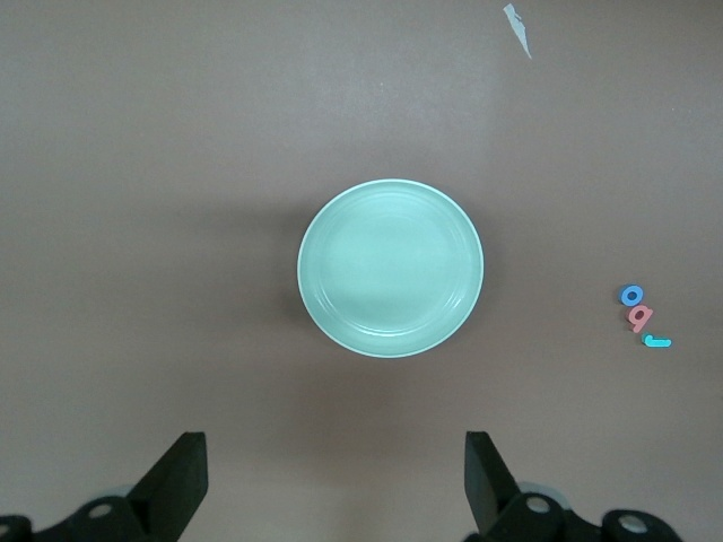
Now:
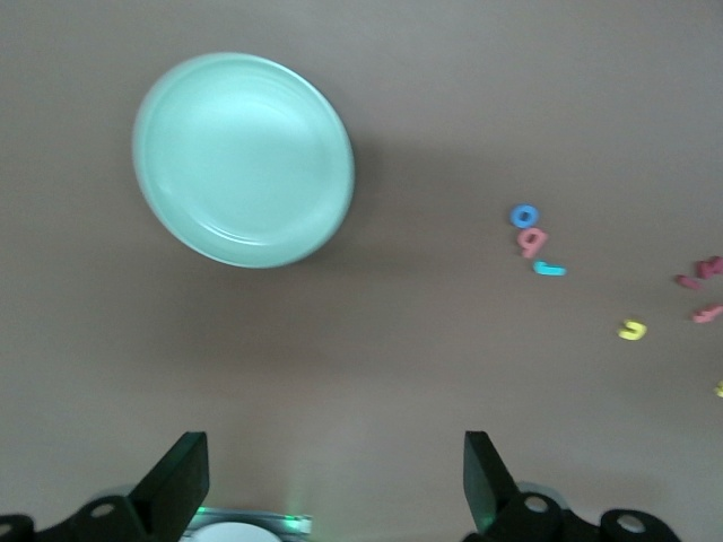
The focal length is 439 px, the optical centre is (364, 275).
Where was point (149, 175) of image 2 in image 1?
[308, 283]
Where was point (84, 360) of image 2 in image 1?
[223, 454]
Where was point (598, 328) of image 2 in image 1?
[707, 393]
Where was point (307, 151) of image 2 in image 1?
[442, 253]
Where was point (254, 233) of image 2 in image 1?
[392, 326]
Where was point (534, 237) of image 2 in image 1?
[642, 313]
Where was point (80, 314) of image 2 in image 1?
[226, 410]
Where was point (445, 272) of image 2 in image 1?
[562, 350]
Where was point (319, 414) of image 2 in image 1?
[442, 495]
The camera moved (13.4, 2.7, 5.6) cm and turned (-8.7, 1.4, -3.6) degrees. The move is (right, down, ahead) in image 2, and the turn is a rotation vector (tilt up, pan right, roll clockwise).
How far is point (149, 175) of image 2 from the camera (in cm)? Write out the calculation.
Match in image 1: (308, 283)
Lens distortion: small
Corrected for the turn = (308, 283) rotated by (8.7, -1.4, 3.6) degrees = (298, 212)
Parallax in x = 298 - 149 = 149 px
Pixels from centre = 298 - 364 = -66 px
Depth = (focal length * move right - pixels from centre * move ahead) / parallax = (439 * 13.4 - (-66) * 5.6) / 149 = (5882.6 - (-369.6)) / 149 = 6252.2 / 149 = 42.0 cm
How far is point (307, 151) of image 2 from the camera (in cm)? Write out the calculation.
Match in image 1: (442, 253)
Lens distortion: small
Corrected for the turn = (442, 253) rotated by (8.7, -1.4, 3.6) degrees = (436, 190)
Parallax in x = 436 - 307 = 129 px
Pixels from centre = 436 - 364 = 72 px
Depth = (focal length * move right - pixels from centre * move ahead) / parallax = (439 * 13.4 - 72 * 5.6) / 129 = (5882.6 - 403.2) / 129 = 5479.4 / 129 = 42.5 cm
